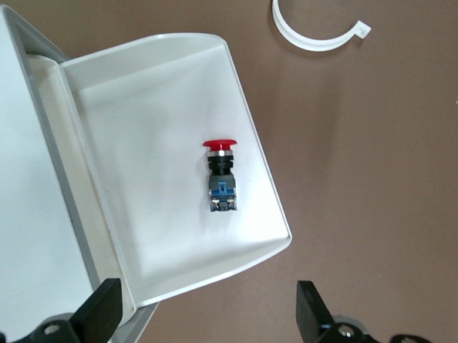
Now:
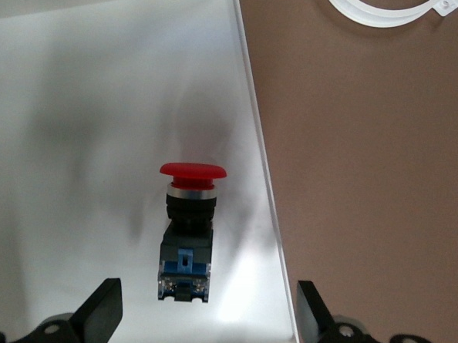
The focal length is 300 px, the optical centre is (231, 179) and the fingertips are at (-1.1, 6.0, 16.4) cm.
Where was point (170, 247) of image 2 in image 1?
[214, 181]
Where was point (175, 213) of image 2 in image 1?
[213, 164]
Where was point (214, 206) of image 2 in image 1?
[233, 159]
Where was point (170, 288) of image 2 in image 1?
[216, 205]
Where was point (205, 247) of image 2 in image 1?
[232, 179]
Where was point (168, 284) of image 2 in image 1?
[214, 203]
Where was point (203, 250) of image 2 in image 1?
[231, 181]
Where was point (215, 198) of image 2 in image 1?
[233, 155]
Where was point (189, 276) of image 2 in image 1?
[225, 196]
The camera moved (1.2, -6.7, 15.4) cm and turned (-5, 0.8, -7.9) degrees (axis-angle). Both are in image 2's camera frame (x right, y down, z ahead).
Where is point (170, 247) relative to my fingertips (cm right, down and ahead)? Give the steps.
Match in image 1: (214, 181)
Lens distortion: small
With the camera's turn undone = (214, 181) rotated by (5, -0.8, 7.9) degrees = (211, 152)
Shift in y = 152 - 247 = -95 px
Pixels from centre = 152 - 179 = -27 px
Depth = (focal length * move down - pixels from centre * move ahead) / shift = (300 * (-6.7) - (-27) * 15.4) / (-95) = (-2010 - (-415.8)) / (-95) = -1594.2 / (-95) = 16.8 cm
Right of the camera = (x - centre x) * depth / focal length = (170 - 231) * 16.8 / 300 = -3.4 cm
Down from the camera = (y - centre y) * depth / focal length = (247 - 179) * 16.8 / 300 = 3.8 cm
From the fingertips = (right, down, depth) - fingertips = (-3.4, 3.8, 16.8) - (-1.1, 6.0, 16.4) = (-2.3, -2.2, 0.4) cm
Would closing now pinch that exact spot? no
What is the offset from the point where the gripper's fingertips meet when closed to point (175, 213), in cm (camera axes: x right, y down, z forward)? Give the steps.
Match in image 1: (213, 164)
Lens distortion: small
With the camera's turn undone = (213, 164) rotated by (5, -0.8, 7.9) degrees = (213, 135)
Shift in y = 135 - 213 = -78 px
Pixels from centre = 135 - 179 = -44 px
Depth = (focal length * move down - pixels from centre * move ahead) / shift = (300 * (-6.7) - (-44) * 15.4) / (-78) = (-2010 - (-677.6)) / (-78) = -1332.4 / (-78) = 17.1 cm
Right of the camera = (x - centre x) * depth / focal length = (175 - 231) * 17.1 / 300 = -3.2 cm
Down from the camera = (y - centre y) * depth / focal length = (213 - 179) * 17.1 / 300 = 1.9 cm
From the fingertips = (right, down, depth) - fingertips = (-3.2, 1.9, 17.1) - (-1.1, 6.0, 16.4) = (-2.1, -4.1, 0.7) cm
Would closing now pinch that exact spot? no
